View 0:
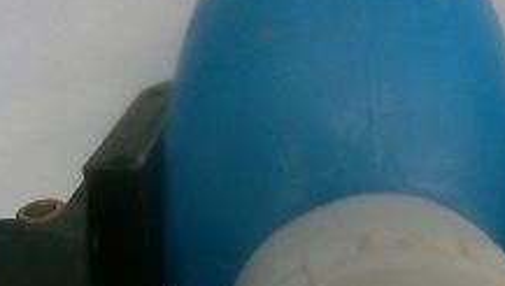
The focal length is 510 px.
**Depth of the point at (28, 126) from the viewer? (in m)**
Looks like 0.269 m.

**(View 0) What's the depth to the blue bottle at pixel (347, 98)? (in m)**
Approximately 0.073 m.

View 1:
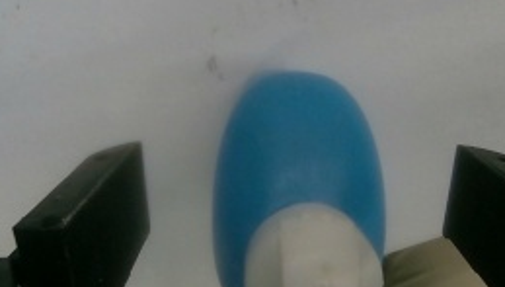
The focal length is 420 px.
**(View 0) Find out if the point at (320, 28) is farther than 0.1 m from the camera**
no

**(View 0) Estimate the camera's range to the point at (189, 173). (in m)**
Its depth is about 0.079 m.

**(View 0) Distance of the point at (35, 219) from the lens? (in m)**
I'd say 0.073 m.

